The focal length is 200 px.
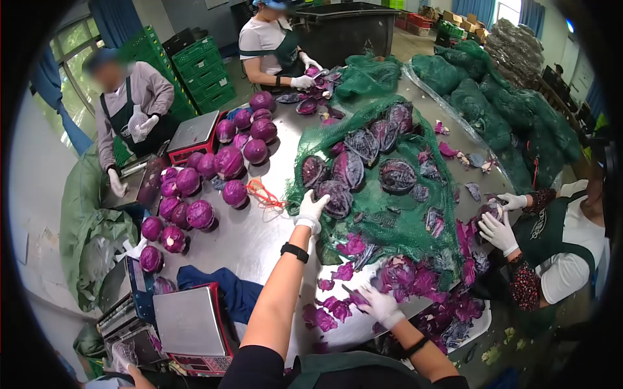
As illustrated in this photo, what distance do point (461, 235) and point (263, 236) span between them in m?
0.703

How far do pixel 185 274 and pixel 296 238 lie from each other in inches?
20.12

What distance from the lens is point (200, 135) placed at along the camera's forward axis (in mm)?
828

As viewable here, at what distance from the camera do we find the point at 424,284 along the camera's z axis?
460mm

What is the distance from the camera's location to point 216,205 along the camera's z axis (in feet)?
2.441

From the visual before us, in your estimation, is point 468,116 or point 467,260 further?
point 468,116

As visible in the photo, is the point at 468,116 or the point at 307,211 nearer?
the point at 307,211

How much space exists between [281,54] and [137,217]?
1.163 metres

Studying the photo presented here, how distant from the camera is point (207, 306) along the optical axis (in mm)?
437

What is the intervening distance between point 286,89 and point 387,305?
113.4 centimetres

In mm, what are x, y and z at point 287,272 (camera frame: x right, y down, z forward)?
(-54, 166, 385)

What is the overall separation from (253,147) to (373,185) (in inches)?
19.01

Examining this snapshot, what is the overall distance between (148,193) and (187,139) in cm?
34.0

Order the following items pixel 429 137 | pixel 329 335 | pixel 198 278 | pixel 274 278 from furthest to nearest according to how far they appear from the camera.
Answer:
pixel 429 137
pixel 198 278
pixel 329 335
pixel 274 278

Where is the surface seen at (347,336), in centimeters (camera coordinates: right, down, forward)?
(9.5, 41.7, 45.8)

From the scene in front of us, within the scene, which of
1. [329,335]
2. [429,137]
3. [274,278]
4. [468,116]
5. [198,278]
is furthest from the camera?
[468,116]

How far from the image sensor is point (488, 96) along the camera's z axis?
0.770 meters

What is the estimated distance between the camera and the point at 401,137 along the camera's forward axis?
767mm

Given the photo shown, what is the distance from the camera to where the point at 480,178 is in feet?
2.117

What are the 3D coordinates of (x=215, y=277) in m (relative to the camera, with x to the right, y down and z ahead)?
(-0.330, 0.289, 0.567)

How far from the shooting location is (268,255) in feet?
2.031

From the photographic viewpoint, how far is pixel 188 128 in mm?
885

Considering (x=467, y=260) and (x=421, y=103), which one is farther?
(x=421, y=103)
